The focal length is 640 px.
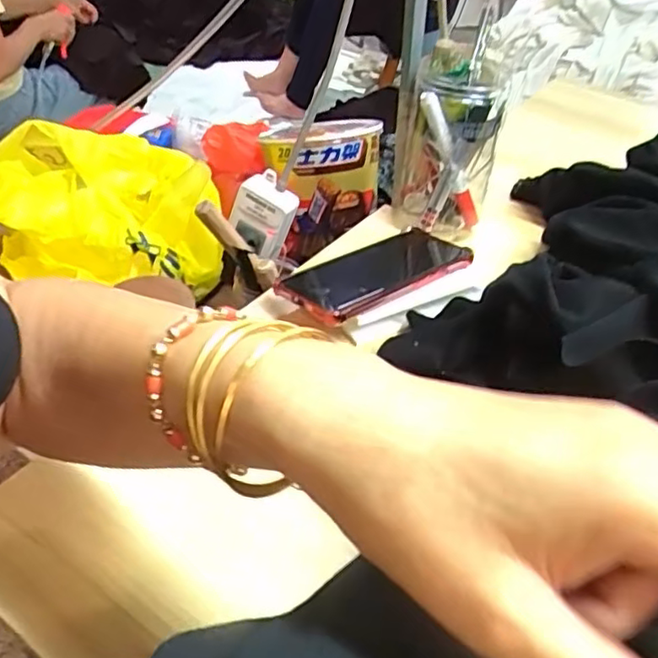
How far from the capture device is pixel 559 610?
0.504ft

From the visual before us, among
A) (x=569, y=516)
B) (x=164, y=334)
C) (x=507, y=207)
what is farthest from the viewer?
(x=507, y=207)

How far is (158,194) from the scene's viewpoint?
678 millimetres

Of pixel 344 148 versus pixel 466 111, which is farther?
pixel 344 148

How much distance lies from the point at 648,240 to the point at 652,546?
39.4cm

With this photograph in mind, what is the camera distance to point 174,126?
3.093ft

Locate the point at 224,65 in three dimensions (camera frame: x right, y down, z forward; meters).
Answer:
(-0.413, -1.044, 2.519)

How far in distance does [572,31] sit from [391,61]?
697 mm

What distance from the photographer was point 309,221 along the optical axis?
737mm

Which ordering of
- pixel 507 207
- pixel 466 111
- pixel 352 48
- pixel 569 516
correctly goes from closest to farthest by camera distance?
pixel 569 516, pixel 466 111, pixel 507 207, pixel 352 48

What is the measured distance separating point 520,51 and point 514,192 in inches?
62.37

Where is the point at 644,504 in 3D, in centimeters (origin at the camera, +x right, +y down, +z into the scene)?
(7.1, 3.9, 14.2)

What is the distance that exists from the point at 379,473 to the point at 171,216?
1.845 feet

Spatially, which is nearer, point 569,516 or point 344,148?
point 569,516

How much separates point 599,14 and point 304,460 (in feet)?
6.911

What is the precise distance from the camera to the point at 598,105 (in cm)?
92.5

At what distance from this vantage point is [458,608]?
6.05 inches

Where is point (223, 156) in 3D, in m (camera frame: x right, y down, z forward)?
(-0.137, -0.225, 0.829)

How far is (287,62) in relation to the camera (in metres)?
2.376

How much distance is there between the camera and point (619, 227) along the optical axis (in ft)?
1.630

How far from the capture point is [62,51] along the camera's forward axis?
5.278 ft

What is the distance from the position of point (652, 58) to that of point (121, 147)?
1.760m
